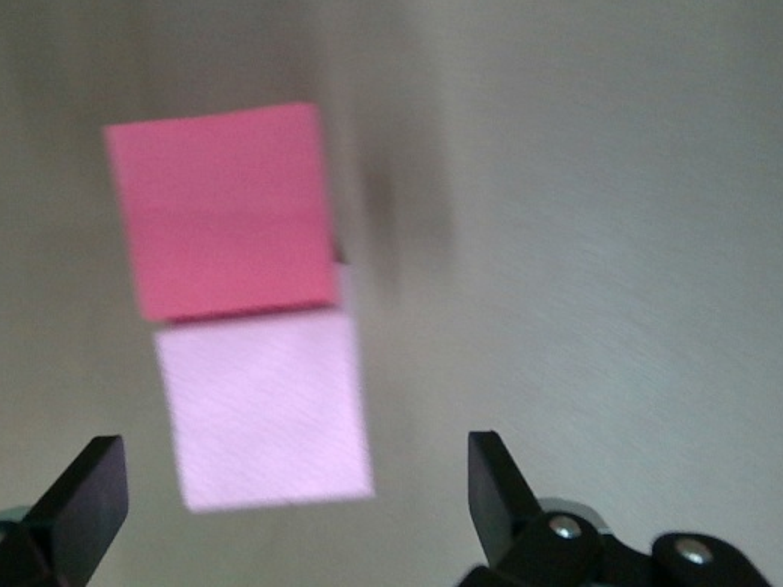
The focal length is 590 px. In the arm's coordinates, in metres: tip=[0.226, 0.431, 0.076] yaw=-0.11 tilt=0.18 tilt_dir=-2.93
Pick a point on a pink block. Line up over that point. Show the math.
Pink block: at (220, 191)
Spot straight below the gripper: (308, 416)
Error right in the picture: about -0.025 m
Error up in the picture: about 0.069 m
Picture right, in the arm's axes = (cos(yaw), sin(yaw)) = (cos(-0.11), sin(-0.11)) = (0.994, -0.110)
Picture up, in the arm's axes = (-sin(yaw), cos(yaw)) = (0.110, 0.994)
Move = error right * picture right + error up * picture up = -0.025 * (0.994, -0.110) + 0.069 * (0.110, 0.994) = (-0.017, 0.071) m
Goal = tip + move = (0.226, 0.431) + (-0.017, 0.071) = (0.209, 0.502) m
Length of the move = sqrt((-0.017)^2 + 0.071^2) = 0.073 m
Lined up before moving (within 0.02 m)? 0.073 >= 0.02, so no
